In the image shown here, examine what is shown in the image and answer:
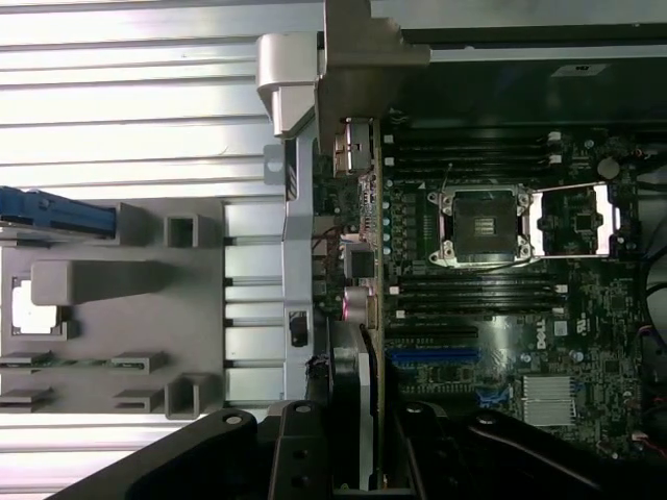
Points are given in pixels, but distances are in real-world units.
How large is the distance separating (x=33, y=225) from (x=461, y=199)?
333 millimetres

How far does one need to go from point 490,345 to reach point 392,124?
0.715ft

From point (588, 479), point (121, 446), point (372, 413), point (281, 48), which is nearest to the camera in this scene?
point (588, 479)

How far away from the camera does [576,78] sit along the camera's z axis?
0.892 ft

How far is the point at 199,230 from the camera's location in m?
0.359

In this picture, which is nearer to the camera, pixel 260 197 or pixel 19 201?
pixel 19 201

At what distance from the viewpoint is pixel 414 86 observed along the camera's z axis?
276 mm

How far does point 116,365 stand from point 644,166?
0.526m

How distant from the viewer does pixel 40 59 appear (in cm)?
41.2

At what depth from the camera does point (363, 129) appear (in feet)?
0.417

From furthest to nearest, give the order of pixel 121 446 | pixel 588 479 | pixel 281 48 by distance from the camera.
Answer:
1. pixel 121 446
2. pixel 281 48
3. pixel 588 479

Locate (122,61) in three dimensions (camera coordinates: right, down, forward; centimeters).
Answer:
(-21.1, -19.4, 40.8)

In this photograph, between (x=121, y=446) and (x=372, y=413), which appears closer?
(x=372, y=413)

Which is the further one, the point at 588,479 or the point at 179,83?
the point at 179,83

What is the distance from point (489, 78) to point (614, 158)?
0.643ft

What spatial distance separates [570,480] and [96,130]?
1.527ft

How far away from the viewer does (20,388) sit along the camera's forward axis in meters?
0.391

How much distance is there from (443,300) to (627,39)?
228 mm

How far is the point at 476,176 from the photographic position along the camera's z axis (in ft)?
1.228

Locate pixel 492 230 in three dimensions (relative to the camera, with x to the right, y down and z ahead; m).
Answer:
(0.145, -0.022, 0.373)

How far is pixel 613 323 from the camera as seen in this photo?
1.213 ft

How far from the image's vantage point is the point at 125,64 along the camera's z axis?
40.8 cm

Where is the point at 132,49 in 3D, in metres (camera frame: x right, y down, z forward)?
(-0.201, -0.207, 0.408)
